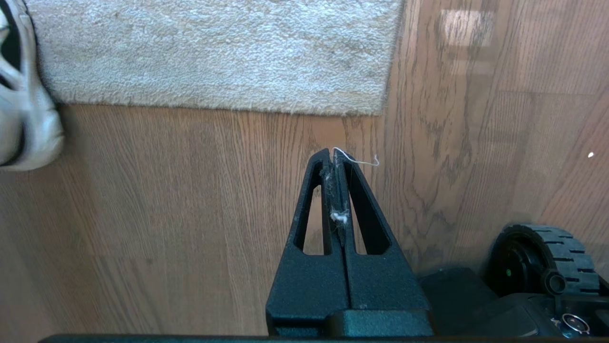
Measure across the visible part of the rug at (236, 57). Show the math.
True size: about 46.2 cm
Edges: (39, 57), (391, 57)
Apparent size = 391 - 39 = 352 px
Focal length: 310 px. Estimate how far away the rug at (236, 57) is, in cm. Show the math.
Distance = focal length * true size / apparent size = 310 * 46.2 / 352 = 40.7 cm
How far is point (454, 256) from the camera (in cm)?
53.4
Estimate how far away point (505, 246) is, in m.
0.47
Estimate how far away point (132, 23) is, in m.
0.38
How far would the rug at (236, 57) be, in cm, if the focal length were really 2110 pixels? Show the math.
Distance = focal length * true size / apparent size = 2110 * 46.2 / 352 = 276.9 cm
